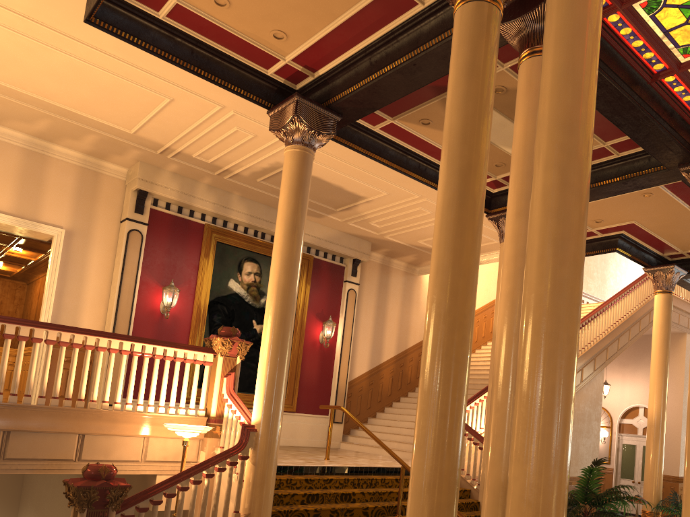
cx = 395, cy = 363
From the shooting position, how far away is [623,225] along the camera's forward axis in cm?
1083

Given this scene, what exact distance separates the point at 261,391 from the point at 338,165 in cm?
463

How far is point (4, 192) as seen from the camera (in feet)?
30.5

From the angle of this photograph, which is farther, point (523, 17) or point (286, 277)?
point (286, 277)

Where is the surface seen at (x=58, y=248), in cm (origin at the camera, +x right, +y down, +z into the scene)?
(-556, -190, 974)

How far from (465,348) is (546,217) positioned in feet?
3.36

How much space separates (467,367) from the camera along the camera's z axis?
4055 millimetres

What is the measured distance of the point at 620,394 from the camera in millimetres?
19281

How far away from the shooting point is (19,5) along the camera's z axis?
20.5 ft

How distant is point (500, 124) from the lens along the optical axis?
7622 millimetres

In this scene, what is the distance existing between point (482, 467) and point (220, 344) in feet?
15.3

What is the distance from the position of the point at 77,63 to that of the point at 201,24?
2220mm

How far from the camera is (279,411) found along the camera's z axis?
6718mm

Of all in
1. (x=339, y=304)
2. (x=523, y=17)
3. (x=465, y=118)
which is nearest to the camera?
(x=465, y=118)

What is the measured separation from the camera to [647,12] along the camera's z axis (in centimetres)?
538

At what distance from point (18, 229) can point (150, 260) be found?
80.6 inches

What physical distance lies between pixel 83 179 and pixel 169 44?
4769mm

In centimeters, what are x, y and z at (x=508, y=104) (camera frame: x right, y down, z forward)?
(139, -315, 714)

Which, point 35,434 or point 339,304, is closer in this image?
point 35,434

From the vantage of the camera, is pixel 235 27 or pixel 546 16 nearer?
pixel 546 16

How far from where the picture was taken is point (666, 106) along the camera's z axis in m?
6.71

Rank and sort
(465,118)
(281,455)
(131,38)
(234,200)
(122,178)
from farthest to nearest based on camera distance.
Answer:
(234,200) > (122,178) > (281,455) > (131,38) > (465,118)

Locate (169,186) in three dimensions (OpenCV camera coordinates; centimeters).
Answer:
(-399, -315, 1043)
